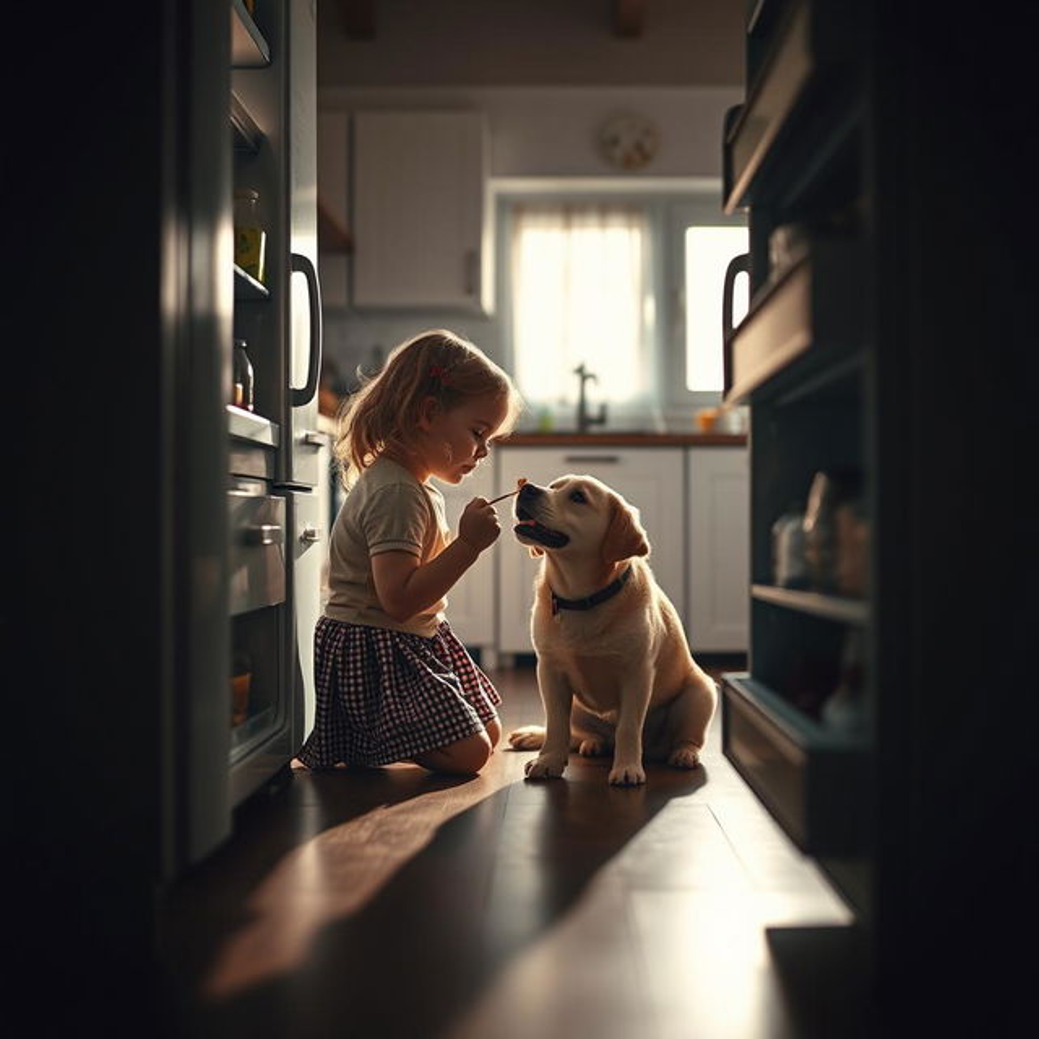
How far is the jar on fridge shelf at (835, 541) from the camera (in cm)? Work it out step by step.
Edge pixels: (835, 473), (835, 594)
True span: about 15.5 cm
Span in the image = 594 - 473 = 121 px
Focal length: about 1070 px
Distance = focal length * true span / span in the image = 1070 * 15.5 / 121 = 137.1 cm
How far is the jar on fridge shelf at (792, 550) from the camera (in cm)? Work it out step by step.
Edge pixels: (788, 513), (791, 588)
True span: about 10.8 cm
Span in the image = sqrt((791 - 788)^2 + (588 - 513)^2) = 75 px
Distance = focal length * true span / span in the image = 1070 * 10.8 / 75 = 154.1 cm
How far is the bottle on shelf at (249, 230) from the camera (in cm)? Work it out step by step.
Edge pixels: (250, 189), (250, 277)
True span: about 17.1 cm
Span in the image = 277 - 189 = 88 px
Distance = focal length * true span / span in the image = 1070 * 17.1 / 88 = 207.9 cm
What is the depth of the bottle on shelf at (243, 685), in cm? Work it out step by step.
Edge pixels: (241, 652), (240, 726)
True span: about 13.5 cm
Span in the image = sqrt((241 - 240)^2 + (726 - 652)^2) = 74 px
Distance = focal length * true span / span in the image = 1070 * 13.5 / 74 = 195.2 cm
